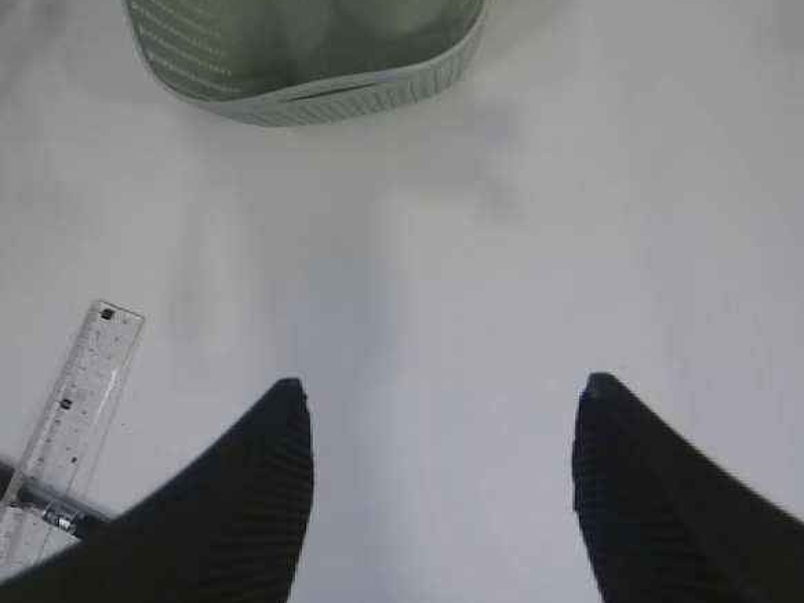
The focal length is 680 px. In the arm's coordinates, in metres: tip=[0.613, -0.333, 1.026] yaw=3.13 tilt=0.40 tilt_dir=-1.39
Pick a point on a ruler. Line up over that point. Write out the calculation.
Ruler: at (65, 442)
Where the gripper would land: (464, 285)
Gap right in the picture ≈ -0.212 m
Gap up in the picture ≈ -0.082 m
Picture right, in the arm's axes = (cos(yaw), sin(yaw)) = (cos(3.13), sin(3.13)) = (-1.000, 0.012)
Picture up, in the arm's axes = (-sin(yaw), cos(yaw)) = (-0.012, -1.000)
Move = gap right × picture right + gap up × picture up = -0.212 × (-1.000, 0.012) + (-0.082) × (-0.012, -1.000) = (0.213, 0.079) m
Target = tip + move = (0.613, -0.333) + (0.213, 0.079) = (0.826, -0.254) m
Length of the move = √(0.213² + 0.079²) = 0.227 m
Lined up before the move (within 0.02 m)? 0.227 ≥ 0.02, so no
